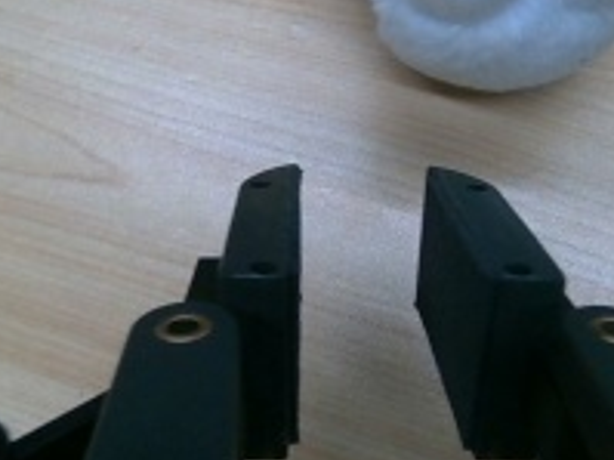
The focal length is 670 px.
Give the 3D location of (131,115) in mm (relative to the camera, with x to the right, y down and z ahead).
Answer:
(-39, -25, 147)

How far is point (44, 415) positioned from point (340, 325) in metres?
0.057

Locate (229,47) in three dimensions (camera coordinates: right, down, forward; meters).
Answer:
(-0.018, -0.042, 0.152)

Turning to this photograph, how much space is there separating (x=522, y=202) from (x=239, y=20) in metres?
0.076

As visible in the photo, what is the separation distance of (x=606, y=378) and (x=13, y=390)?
104 mm

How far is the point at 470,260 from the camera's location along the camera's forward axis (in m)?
0.079

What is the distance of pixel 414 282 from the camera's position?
13.0 centimetres

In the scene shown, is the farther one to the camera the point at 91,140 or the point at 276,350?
the point at 91,140

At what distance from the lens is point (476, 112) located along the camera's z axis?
0.470 feet

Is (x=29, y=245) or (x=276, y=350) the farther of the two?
(x=29, y=245)

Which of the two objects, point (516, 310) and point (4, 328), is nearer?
point (516, 310)

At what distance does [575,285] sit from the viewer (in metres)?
0.128

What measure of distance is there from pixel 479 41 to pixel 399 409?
0.218 ft

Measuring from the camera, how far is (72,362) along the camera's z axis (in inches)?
5.00

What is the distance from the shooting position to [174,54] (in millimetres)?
152

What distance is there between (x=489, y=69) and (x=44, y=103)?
9.6cm

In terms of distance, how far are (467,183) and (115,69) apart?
0.300 feet

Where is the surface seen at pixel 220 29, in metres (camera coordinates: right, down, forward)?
(-0.020, -0.047, 0.154)

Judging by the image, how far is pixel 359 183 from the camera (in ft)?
0.454

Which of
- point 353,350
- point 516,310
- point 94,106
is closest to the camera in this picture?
point 516,310

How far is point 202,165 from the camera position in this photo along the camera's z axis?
0.463 ft

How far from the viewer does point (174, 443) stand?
5.6cm

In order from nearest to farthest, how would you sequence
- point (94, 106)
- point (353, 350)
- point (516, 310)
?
point (516, 310), point (353, 350), point (94, 106)
